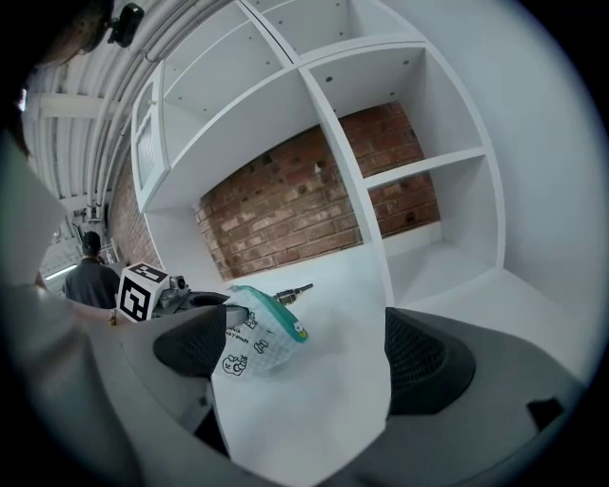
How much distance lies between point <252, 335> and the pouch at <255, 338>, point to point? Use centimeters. About 0.6 cm
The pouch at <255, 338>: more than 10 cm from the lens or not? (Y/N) Y
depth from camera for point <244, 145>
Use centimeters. About 36.6 cm
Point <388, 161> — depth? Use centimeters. About 43.2 cm
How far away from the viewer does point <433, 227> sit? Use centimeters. About 37.5 cm
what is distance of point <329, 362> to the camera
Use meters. About 0.179 m
